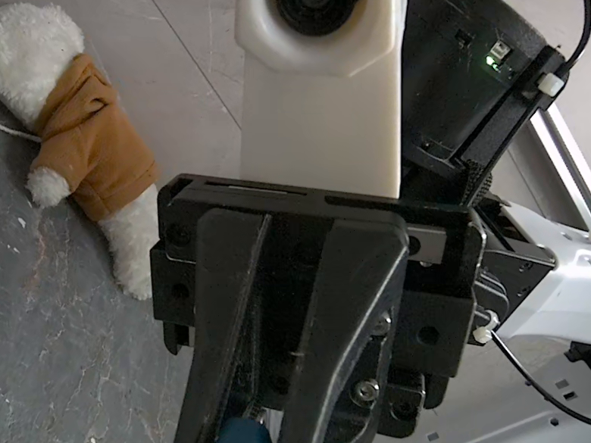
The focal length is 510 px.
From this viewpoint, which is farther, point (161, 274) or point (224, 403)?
point (161, 274)

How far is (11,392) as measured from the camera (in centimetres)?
33.6

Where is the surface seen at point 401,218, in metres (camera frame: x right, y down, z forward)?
(0.028, 0.000, 0.148)

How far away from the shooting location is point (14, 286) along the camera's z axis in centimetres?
39.8

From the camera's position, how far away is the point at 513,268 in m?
0.287

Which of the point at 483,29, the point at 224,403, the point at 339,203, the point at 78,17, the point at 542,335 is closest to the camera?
the point at 224,403

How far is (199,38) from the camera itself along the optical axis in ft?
2.119

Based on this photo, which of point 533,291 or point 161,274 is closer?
point 161,274

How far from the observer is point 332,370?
11.1 cm

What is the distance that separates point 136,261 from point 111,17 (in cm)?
29.8

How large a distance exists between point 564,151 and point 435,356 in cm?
57.4

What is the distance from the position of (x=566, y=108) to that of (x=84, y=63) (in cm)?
55.6

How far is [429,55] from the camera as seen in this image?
20.7 cm

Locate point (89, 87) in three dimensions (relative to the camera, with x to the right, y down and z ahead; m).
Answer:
(-0.220, -0.131, 0.528)

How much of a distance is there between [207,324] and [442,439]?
377 millimetres

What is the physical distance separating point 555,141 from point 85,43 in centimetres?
58.0

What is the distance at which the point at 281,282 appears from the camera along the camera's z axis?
0.145 meters

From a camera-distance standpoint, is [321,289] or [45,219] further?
[45,219]

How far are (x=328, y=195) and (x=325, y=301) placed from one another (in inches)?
1.52

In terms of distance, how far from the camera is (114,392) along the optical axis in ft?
1.432

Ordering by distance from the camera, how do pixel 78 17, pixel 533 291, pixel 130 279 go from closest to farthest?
pixel 533 291 → pixel 130 279 → pixel 78 17

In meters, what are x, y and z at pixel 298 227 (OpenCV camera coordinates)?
(0.000, 0.002, 0.142)

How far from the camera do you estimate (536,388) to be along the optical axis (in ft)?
1.386
